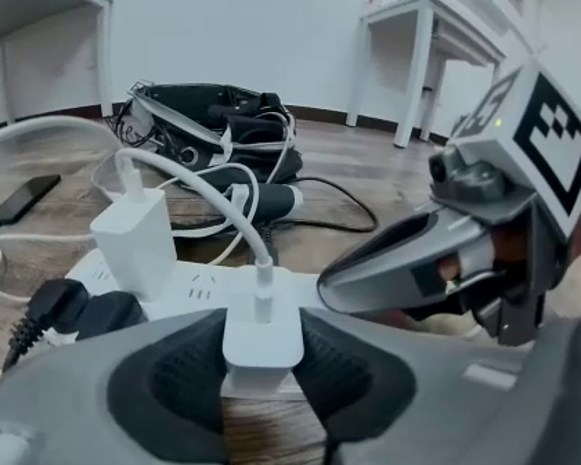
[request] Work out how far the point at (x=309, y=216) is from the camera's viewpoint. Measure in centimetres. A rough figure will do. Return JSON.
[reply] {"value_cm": 31}
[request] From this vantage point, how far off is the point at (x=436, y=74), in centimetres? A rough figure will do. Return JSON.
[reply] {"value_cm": 125}
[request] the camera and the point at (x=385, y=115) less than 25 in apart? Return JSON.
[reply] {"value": false}
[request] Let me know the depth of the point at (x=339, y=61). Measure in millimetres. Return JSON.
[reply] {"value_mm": 1113}
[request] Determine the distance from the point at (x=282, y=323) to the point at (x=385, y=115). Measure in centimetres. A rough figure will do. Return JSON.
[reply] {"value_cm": 178}
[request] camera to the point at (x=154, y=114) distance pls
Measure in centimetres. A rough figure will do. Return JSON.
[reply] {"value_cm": 27}
